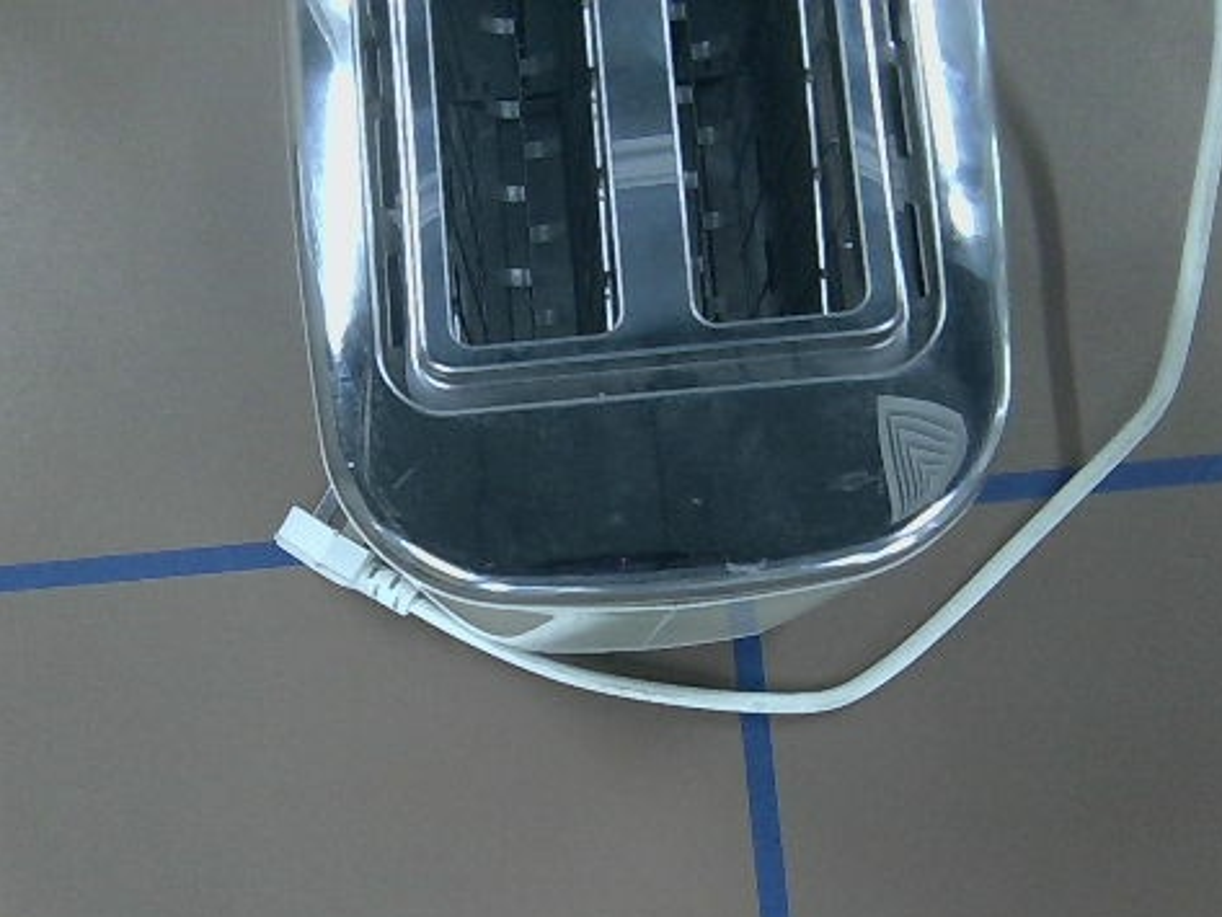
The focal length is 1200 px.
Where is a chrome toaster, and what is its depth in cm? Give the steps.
Position in the image: (647, 288)
Edge pixels: (306, 329), (1008, 329)
Span in the image = 1008 - 306 = 702 px
True span ≈ 14.9 cm
Distance from the camera = focal length * true span / span in the image = 1200 * 14.9 / 702 = 25.5 cm
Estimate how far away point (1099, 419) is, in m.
0.43
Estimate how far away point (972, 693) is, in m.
0.42
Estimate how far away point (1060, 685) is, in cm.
41.9
